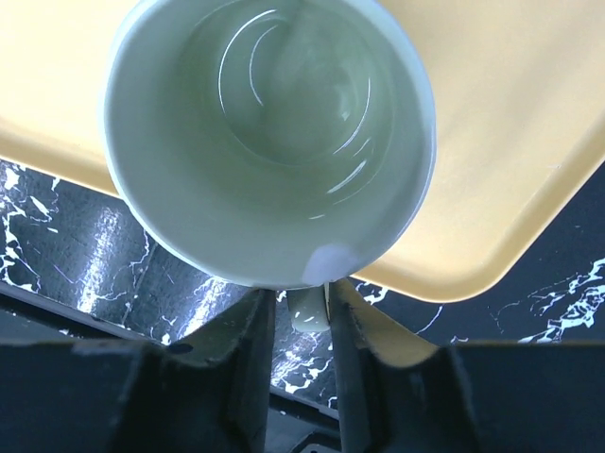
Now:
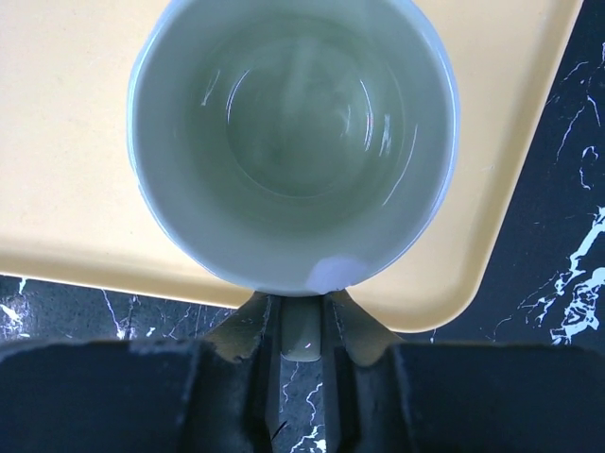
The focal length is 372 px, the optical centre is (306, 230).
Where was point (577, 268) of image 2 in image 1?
[595, 273]
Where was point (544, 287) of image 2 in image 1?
[559, 284]
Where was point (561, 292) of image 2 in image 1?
[573, 291]
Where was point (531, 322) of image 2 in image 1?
[535, 310]
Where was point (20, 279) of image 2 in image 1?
[52, 176]
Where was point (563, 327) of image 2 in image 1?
[561, 320]
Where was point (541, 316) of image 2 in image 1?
[545, 307]
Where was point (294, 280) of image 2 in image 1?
moved
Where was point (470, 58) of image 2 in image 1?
[586, 45]
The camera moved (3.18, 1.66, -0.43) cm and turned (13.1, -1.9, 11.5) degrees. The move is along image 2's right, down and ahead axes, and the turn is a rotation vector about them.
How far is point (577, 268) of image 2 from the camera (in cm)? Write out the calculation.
Match in image 1: (595, 273)
Lens distortion: small
Corrected for the turn = (595, 273) rotated by (-13.1, 1.9, -11.5) degrees = (638, 300)
Disparity in x = 638 - 577 = 61 px
Pixels from centre = 638 - 306 = 332 px
Depth = (focal length · move right - pixels from centre · move ahead) / disparity = (372 · 3.18 - 332 · (-0.43)) / 61 = (1182.96 - (-142.76)) / 61 = 1325.72 / 61 = 21.7 cm
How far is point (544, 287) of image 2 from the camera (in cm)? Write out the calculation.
Match in image 1: (559, 284)
Lens distortion: small
Corrected for the turn = (559, 284) rotated by (-13.1, 1.9, -11.5) degrees = (605, 319)
Disparity in x = 605 - 544 = 61 px
Pixels from centre = 605 - 306 = 299 px
Depth = (focal length · move right - pixels from centre · move ahead) / disparity = (372 · 3.18 - 299 · (-0.43)) / 61 = (1182.96 - (-128.57)) / 61 = 1311.53 / 61 = 21.5 cm
